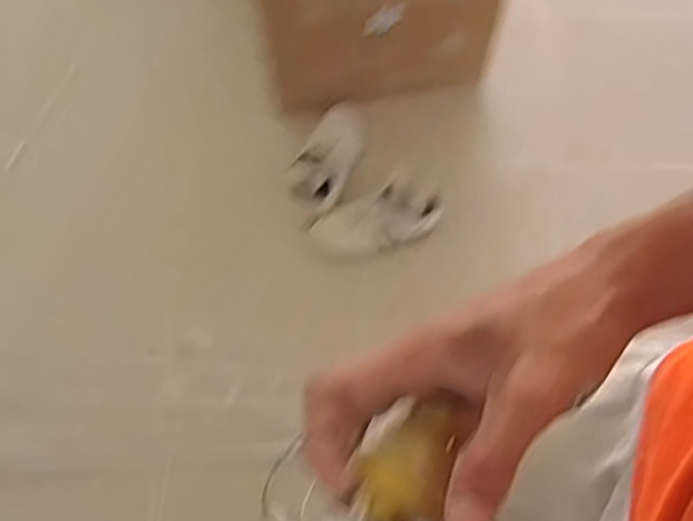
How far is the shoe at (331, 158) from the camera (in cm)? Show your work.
Edge pixels: (354, 106), (304, 208)
Physical span across the line of sight ~ 24.9 cm
Apparent span = sqrt((354 - 304)**2 + (208 - 106)**2) = 114 px
Focal length ~ 750 px
Depth = focal length * physical span / apparent span = 750 * 24.9 / 114 = 163.8 cm
